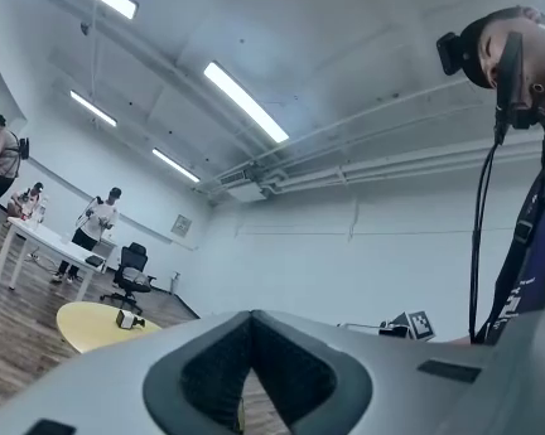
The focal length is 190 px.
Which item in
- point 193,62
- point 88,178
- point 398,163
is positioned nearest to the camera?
point 398,163

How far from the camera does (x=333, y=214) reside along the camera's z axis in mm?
3067

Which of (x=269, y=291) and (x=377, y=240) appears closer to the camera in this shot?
(x=377, y=240)

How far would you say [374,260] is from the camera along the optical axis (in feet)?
7.56

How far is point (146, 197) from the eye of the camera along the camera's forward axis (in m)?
4.77

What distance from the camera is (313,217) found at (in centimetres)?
331.7

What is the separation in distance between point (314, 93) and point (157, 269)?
579.5cm

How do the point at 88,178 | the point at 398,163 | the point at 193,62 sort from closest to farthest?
1. the point at 398,163
2. the point at 193,62
3. the point at 88,178

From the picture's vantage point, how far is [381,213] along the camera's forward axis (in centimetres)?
252.5

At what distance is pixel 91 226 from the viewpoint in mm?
2234

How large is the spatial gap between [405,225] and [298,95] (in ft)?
7.97

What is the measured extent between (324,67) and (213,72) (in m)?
1.52

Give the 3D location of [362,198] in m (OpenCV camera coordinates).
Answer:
(1.415, -0.289, 2.848)

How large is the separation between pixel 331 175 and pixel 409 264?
1616mm

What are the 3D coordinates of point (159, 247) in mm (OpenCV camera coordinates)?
(-3318, 922, 5013)

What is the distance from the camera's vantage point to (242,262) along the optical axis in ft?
12.88

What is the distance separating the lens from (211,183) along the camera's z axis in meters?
5.32

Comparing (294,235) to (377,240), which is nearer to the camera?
(377,240)

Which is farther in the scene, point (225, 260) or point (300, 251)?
point (225, 260)

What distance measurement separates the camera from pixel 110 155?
400.7 cm

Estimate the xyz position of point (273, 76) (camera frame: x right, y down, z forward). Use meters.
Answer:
(0.043, -2.107, 2.432)

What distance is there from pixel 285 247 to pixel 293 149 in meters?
1.91

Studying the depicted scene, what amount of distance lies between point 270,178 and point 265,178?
156mm
